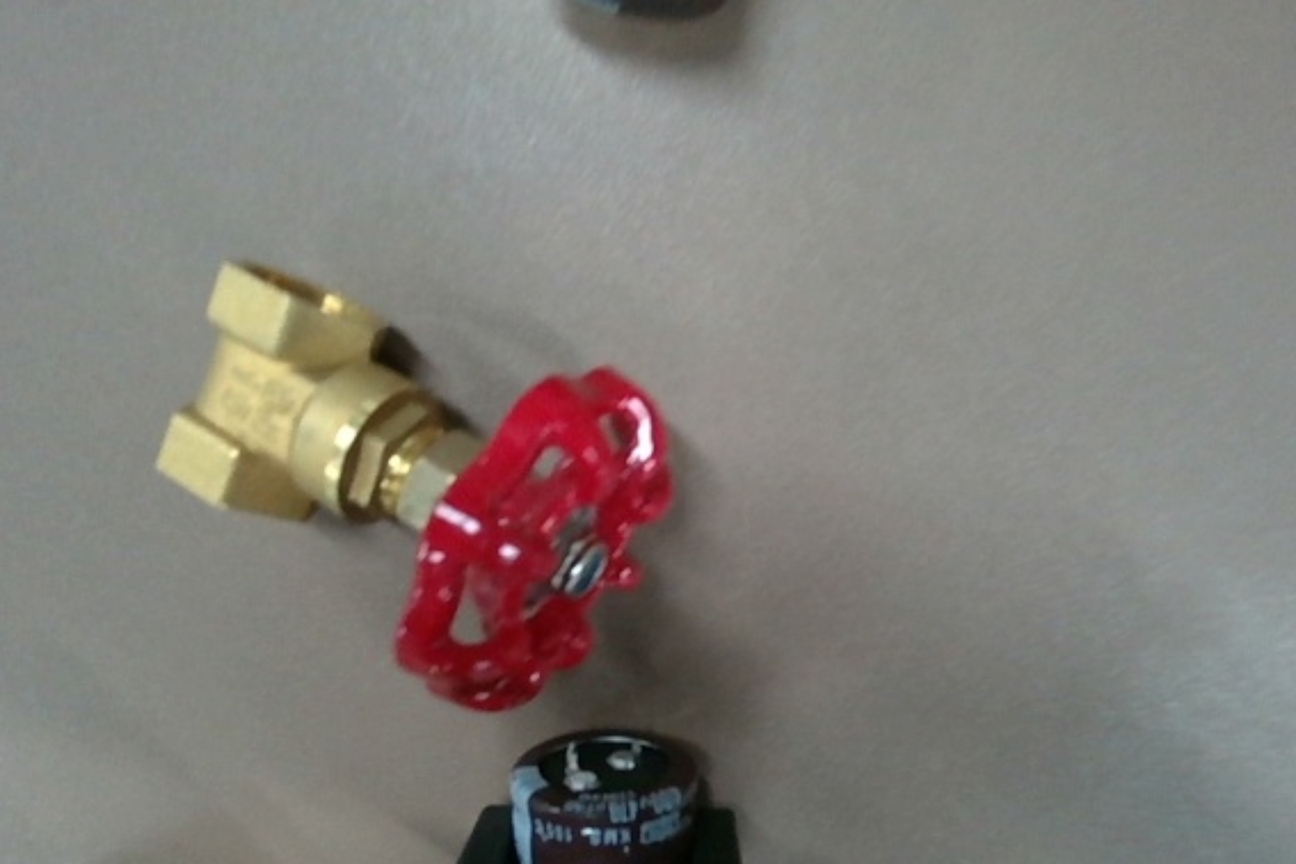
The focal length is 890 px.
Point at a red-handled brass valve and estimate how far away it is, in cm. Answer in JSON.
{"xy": [300, 421], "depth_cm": 12.7}
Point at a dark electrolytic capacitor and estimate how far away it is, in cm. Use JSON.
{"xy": [604, 803], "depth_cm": 13.1}
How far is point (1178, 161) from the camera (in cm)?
13.1
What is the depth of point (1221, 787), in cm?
15.0
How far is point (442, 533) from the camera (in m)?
0.10
